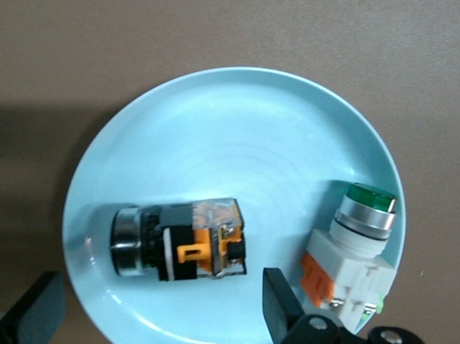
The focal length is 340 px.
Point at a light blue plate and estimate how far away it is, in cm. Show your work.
Pixel: (262, 137)
Edge pixels: (79, 299), (366, 120)
Apparent size = sqrt((366 - 79)^2 + (299 - 120)^2) = 338 px
True size ≈ 18.1 cm
Distance from the camera = focal length * true size / apparent size = 340 * 18.1 / 338 = 18.2 cm
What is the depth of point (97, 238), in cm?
19.3
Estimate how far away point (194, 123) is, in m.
0.18
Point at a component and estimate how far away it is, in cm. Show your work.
Pixel: (192, 240)
Edge pixels: (111, 244), (243, 236)
Apparent size = sqrt((243 - 111)^2 + (244 - 236)^2) = 132 px
True size ≈ 6.6 cm
Distance from the camera = focal length * true size / apparent size = 340 * 6.6 / 132 = 17.0 cm
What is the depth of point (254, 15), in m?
0.18
